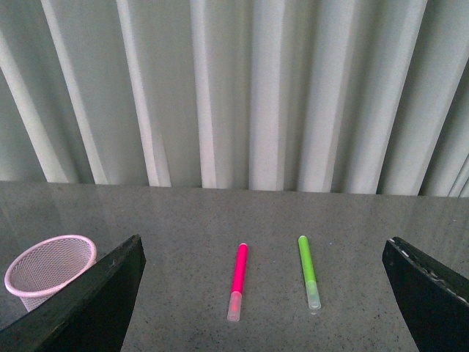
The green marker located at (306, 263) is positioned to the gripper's right.
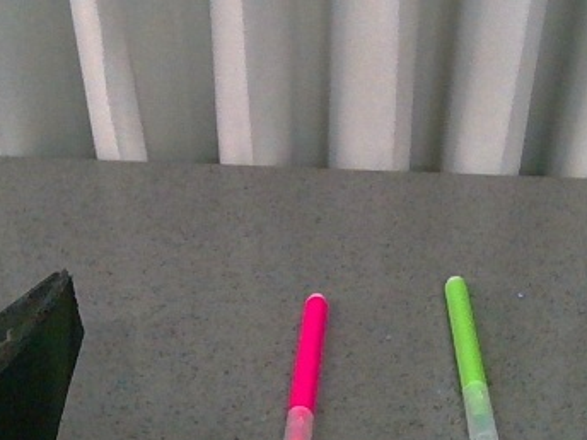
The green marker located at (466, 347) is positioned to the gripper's right.
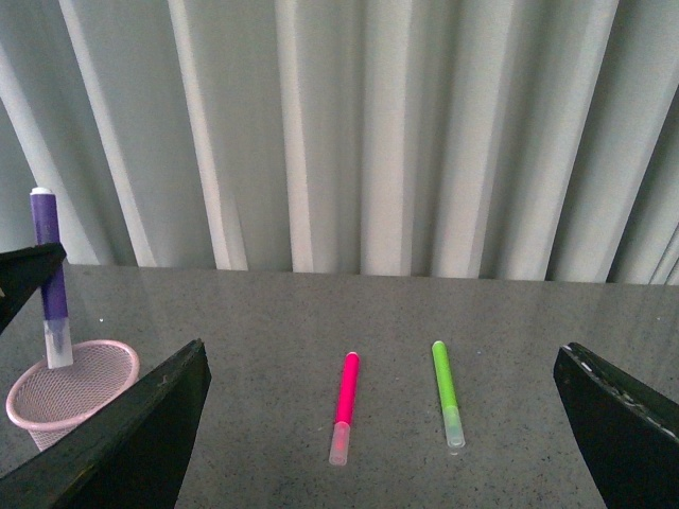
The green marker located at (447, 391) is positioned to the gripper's right.
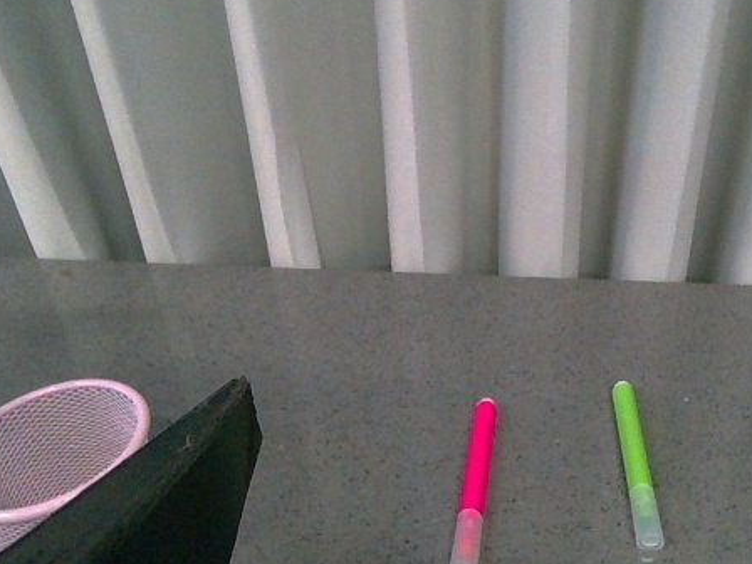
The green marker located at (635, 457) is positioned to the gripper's right.
